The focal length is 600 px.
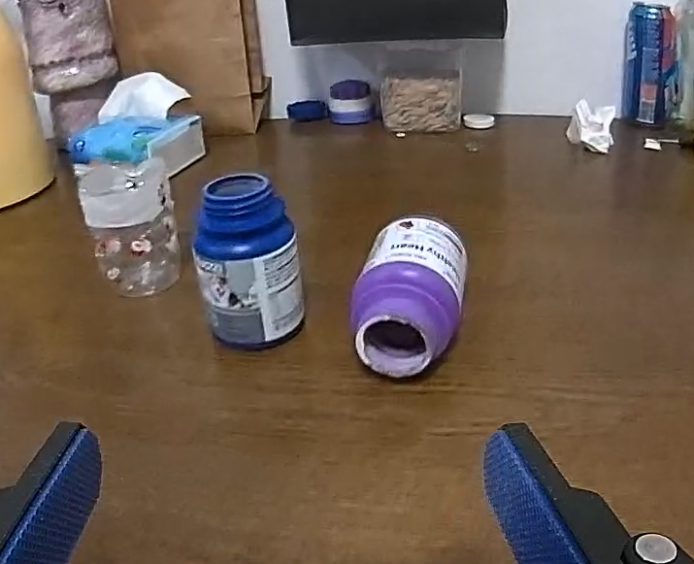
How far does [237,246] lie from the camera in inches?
13.33

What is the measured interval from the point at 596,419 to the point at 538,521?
237mm

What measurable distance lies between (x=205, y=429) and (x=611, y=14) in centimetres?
72.9

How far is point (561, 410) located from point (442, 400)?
2.66 inches

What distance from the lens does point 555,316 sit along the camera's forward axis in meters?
0.38

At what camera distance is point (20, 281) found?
0.47 meters

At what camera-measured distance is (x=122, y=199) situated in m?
0.39

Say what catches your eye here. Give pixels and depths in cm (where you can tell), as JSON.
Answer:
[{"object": "tabletop", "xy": [644, 308], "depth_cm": 38.3}, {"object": "clear jar", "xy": [128, 228]}, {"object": "upright blue bottle", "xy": [249, 261], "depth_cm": 34.0}]

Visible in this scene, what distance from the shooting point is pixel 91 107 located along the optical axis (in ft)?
2.54

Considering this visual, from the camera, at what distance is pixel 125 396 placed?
339 millimetres

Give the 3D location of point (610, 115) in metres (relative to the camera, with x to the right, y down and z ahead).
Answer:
(0.318, -0.196, 0.647)

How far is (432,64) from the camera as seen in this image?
2.202 feet

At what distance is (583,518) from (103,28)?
857 millimetres

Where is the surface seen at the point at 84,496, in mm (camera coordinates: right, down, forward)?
(-50, 42, 102)

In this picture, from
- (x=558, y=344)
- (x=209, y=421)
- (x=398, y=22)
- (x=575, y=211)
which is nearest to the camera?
(x=209, y=421)

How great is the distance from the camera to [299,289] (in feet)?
1.23

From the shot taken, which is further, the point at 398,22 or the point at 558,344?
the point at 398,22

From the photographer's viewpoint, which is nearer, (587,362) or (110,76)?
(587,362)
